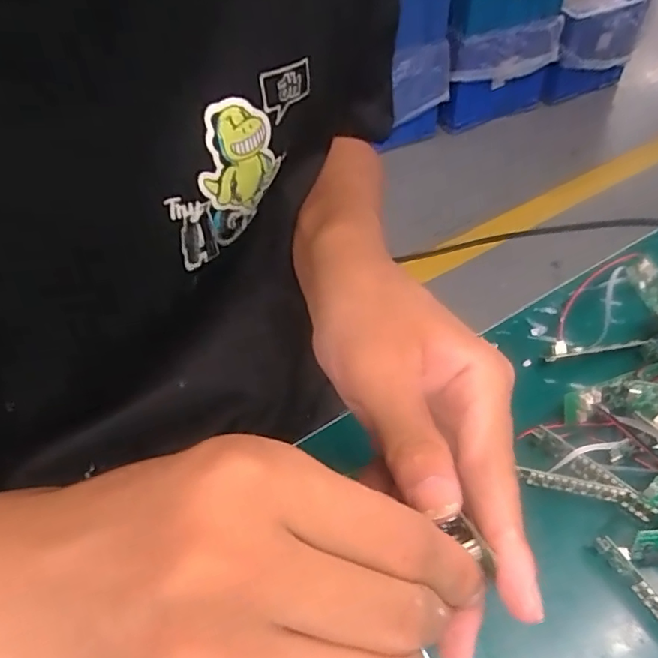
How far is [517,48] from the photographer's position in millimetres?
1738

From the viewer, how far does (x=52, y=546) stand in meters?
0.132

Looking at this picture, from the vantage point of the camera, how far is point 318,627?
0.108 m

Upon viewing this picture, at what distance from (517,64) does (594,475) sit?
5.724 ft

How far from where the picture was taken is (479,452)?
15.8 cm

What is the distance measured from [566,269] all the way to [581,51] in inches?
34.21

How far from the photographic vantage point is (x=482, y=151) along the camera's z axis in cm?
201.3

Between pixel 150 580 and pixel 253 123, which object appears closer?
pixel 150 580

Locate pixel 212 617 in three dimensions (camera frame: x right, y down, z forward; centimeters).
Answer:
(-2.3, 5.8, 10.0)

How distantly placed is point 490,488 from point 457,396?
39 mm

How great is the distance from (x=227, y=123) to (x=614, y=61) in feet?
6.802

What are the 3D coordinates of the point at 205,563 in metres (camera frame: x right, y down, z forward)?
(-0.024, 0.047, 0.103)

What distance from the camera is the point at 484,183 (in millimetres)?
1993

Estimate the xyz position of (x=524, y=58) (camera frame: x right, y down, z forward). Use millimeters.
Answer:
(616, -795, 1761)

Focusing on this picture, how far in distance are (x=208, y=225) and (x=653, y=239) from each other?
0.369 meters

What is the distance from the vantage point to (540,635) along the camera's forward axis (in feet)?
0.758

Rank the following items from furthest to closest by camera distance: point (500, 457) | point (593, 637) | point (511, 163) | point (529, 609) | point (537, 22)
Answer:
point (511, 163)
point (537, 22)
point (593, 637)
point (500, 457)
point (529, 609)

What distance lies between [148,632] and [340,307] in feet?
0.419

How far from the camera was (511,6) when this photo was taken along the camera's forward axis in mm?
1682

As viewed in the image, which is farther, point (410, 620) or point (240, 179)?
point (240, 179)

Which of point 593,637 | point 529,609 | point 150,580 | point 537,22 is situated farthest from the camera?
point 537,22

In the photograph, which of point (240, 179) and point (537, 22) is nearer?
point (240, 179)

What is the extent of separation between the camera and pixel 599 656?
0.220m
